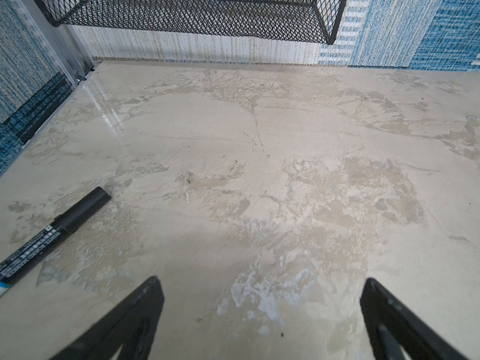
- In this wrist-cam shot, is the black whiteboard marker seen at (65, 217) on the left or the right side of the fingers?
- left
- Give the along-axis distance from the fingertip plane to the black whiteboard marker. No need to be exact.
- about 7 centimetres
